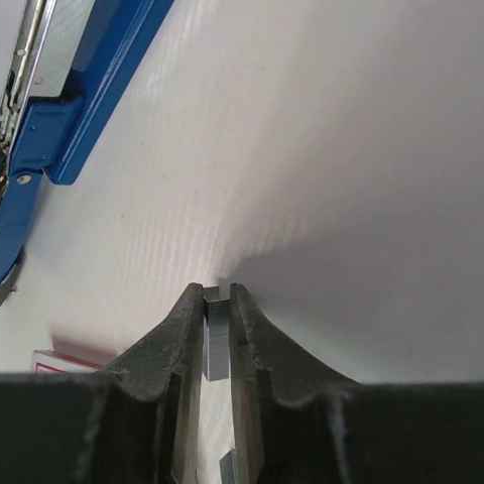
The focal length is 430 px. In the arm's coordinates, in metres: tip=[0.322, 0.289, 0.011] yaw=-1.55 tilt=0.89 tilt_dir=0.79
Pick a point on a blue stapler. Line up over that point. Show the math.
Blue stapler: at (84, 39)
Where the gripper would land: (230, 286)
Gap right in the picture ≈ -0.058 m
Gap up in the picture ≈ 0.084 m
Picture right, in the arm's axes = (cos(yaw), sin(yaw)) = (cos(-1.55), sin(-1.55)) = (0.021, -1.000)
Picture up, in the arm's axes = (-sin(yaw), cos(yaw)) = (1.000, 0.021)
Move = gap right * picture right + gap up * picture up = -0.058 * (0.021, -1.000) + 0.084 * (1.000, 0.021) = (0.083, 0.060) m
Target = tip + move = (0.322, 0.289) + (0.083, 0.060) = (0.405, 0.349) m
Distance to move = sqrt(0.083^2 + 0.060^2) = 0.102 m
Already lined up (within 0.02 m)? 0.102 >= 0.02, so no
